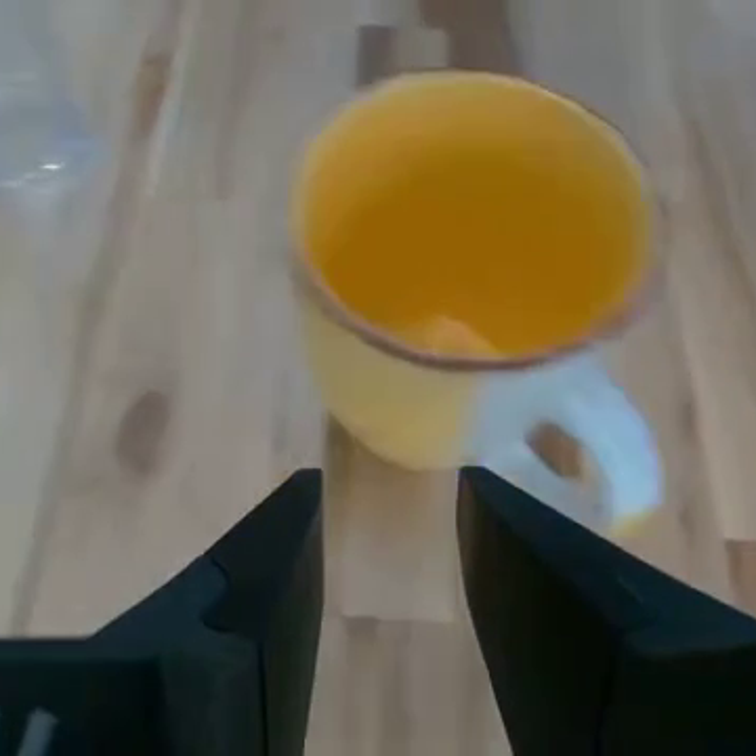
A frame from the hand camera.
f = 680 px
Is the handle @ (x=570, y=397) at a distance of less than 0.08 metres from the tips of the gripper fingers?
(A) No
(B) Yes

(B) Yes

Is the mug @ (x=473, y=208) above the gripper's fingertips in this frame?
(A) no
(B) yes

(B) yes

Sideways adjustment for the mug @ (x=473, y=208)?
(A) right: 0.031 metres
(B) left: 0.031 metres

(A) right: 0.031 metres

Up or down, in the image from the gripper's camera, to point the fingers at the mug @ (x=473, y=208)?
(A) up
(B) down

(A) up

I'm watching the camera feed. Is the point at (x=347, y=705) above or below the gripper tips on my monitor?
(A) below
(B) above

(A) below

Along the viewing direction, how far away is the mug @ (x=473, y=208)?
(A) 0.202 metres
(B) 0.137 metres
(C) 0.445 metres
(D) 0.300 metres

(A) 0.202 metres

